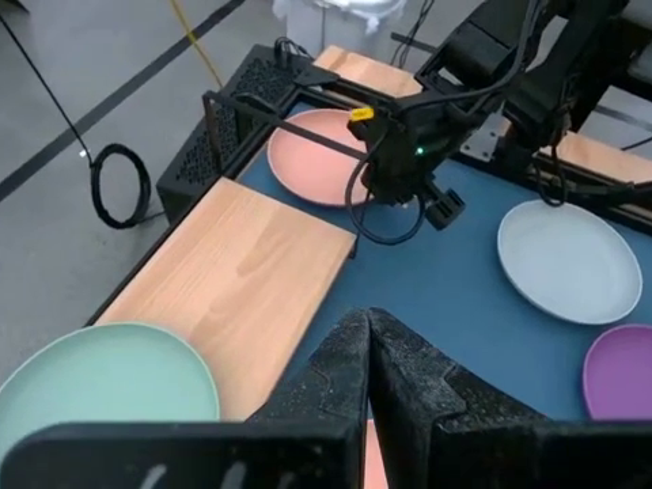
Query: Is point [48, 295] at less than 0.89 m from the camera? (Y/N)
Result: N
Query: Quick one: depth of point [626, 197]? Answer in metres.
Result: Somewhere near 0.634 m.
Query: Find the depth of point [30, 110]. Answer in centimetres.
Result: I'd say 185.7 cm.
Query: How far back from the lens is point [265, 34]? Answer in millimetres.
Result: The camera is 2238 mm from point [265, 34].
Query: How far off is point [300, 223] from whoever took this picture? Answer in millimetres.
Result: It's 553 mm away.
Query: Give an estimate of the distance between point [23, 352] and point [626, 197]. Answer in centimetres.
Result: roughly 155.0 cm
